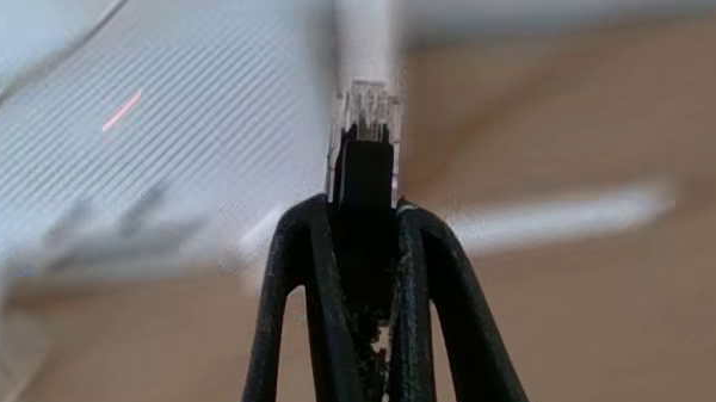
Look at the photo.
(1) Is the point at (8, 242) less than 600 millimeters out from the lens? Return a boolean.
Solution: True
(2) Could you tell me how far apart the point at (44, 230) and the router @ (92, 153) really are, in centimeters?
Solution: 4.3
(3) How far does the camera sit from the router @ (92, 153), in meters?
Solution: 0.345
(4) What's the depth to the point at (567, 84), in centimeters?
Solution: 41.6
